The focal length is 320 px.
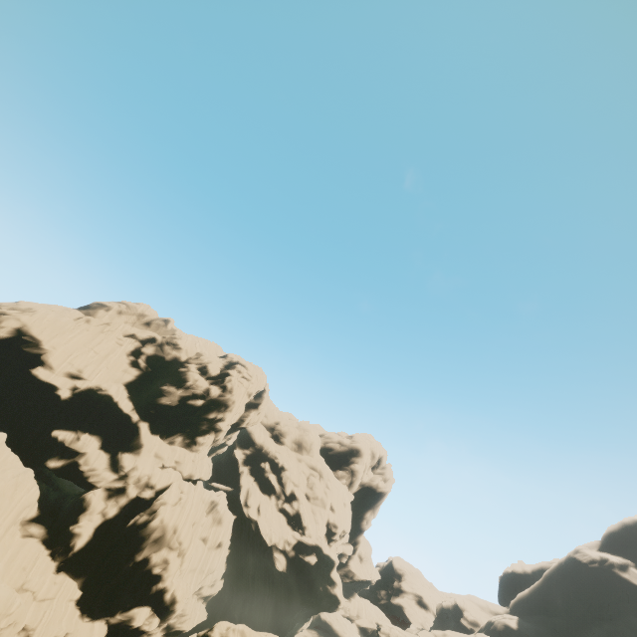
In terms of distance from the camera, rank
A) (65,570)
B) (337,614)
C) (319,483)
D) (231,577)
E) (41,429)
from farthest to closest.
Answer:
(337,614) > (319,483) > (231,577) > (41,429) > (65,570)

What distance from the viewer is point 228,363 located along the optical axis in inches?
2227

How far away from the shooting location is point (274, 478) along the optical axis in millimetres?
61000

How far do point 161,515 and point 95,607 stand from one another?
10.0m

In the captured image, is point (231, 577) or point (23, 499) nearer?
point (23, 499)

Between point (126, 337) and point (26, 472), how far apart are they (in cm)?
2405

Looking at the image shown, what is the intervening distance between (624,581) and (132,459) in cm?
8583

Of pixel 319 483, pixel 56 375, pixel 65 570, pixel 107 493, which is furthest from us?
pixel 319 483

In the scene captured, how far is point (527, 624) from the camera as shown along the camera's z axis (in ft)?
195

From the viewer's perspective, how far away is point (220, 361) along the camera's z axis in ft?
186

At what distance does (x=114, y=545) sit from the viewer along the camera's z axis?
1351 inches

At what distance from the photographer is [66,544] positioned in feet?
104

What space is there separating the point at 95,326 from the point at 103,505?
90.5ft

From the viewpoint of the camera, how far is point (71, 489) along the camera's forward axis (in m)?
38.5

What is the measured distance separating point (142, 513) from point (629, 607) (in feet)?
270

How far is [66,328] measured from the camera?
45219 mm

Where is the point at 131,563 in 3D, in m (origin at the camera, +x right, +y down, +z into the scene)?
(-20.42, 26.84, 34.84)

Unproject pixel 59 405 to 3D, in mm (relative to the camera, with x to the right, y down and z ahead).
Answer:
(-32664, 10972, 40125)

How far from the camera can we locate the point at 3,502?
1143 inches

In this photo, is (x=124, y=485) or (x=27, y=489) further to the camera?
(x=124, y=485)

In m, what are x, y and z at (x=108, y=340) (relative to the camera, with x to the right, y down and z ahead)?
(-32.77, 3.50, 49.81)

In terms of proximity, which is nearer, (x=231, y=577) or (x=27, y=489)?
(x=27, y=489)

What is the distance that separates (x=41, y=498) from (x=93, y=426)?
8748 millimetres
